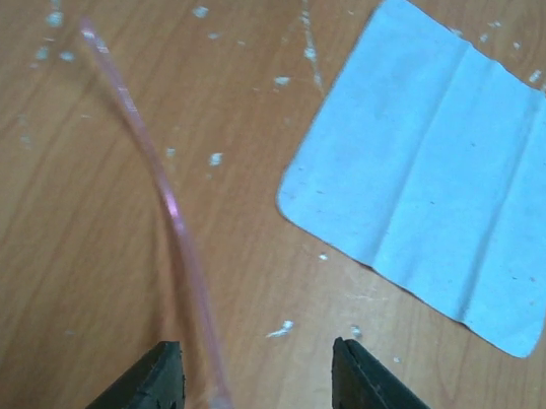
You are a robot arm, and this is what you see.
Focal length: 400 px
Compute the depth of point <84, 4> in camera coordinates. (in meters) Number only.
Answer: 0.161
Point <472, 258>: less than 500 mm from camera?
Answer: Yes
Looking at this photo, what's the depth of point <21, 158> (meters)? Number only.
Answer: 0.141
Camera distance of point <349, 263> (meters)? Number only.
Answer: 0.168
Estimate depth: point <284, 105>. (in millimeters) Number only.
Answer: 177
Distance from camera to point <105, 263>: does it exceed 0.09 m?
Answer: Yes
